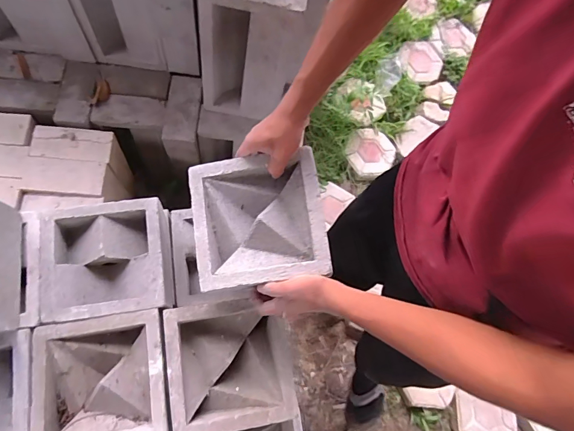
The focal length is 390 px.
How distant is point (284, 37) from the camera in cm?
79.6

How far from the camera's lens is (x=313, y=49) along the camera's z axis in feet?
1.601

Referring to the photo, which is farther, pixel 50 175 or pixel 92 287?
pixel 50 175

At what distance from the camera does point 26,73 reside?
1025mm

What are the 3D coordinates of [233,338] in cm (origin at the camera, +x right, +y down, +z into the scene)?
(-9.6, 21.7, 67.2)

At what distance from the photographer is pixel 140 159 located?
114.9cm

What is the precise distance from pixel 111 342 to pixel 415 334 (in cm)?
48.9

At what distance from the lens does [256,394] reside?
64.3 centimetres

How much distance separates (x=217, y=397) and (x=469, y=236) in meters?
0.486

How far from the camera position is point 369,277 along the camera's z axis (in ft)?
2.716

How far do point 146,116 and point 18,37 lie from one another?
0.397m

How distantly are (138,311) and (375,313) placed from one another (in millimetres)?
387

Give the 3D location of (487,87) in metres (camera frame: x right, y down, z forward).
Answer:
(0.143, -0.092, 0.286)

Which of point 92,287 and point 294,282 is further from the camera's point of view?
point 92,287

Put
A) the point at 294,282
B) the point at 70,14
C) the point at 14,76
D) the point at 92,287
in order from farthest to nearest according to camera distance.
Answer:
1. the point at 14,76
2. the point at 70,14
3. the point at 92,287
4. the point at 294,282

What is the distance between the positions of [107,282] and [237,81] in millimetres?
617

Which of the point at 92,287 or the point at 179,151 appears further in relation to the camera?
the point at 179,151

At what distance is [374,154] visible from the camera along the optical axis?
59.27 inches

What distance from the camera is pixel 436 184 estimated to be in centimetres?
49.0

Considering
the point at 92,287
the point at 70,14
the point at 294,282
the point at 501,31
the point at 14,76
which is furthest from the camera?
the point at 14,76

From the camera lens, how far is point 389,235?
81.1 cm

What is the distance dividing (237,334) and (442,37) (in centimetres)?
161.5

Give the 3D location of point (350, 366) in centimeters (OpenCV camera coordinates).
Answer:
(21.4, 51.5, 133.0)
